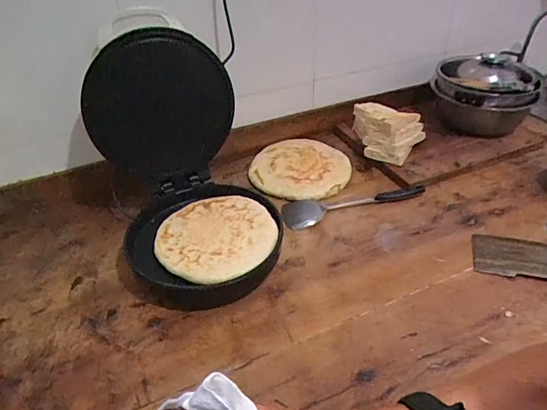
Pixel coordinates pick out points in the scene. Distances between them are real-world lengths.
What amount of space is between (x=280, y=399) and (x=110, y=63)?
2.070 ft

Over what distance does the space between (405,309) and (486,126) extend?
0.659 m

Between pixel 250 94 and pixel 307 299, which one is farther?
pixel 250 94

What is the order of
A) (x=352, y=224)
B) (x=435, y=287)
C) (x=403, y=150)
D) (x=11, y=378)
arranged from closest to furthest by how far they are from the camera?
(x=11, y=378), (x=435, y=287), (x=352, y=224), (x=403, y=150)

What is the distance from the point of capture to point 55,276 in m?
0.805

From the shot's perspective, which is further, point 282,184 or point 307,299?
point 282,184

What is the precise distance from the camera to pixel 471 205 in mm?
976

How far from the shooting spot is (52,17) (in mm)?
825

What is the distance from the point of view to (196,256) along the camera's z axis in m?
0.751

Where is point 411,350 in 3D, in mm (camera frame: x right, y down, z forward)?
(221, 234, 681)

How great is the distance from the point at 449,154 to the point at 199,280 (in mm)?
746

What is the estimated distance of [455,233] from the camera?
907 millimetres

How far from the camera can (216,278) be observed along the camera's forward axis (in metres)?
0.716

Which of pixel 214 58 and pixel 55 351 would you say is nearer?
pixel 55 351

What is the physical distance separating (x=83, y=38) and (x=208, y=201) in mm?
399

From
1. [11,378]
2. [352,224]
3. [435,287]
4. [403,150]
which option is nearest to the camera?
[11,378]

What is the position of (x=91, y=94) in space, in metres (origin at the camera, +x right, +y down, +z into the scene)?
(-0.337, -0.205, 0.800)

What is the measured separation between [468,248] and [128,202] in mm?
728

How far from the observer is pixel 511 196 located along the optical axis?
1012mm

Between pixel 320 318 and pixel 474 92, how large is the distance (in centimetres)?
72.0

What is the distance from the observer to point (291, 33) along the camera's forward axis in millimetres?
866

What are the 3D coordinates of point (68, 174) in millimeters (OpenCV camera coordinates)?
(-436, -65, 918)

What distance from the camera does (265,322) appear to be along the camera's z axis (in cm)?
72.5
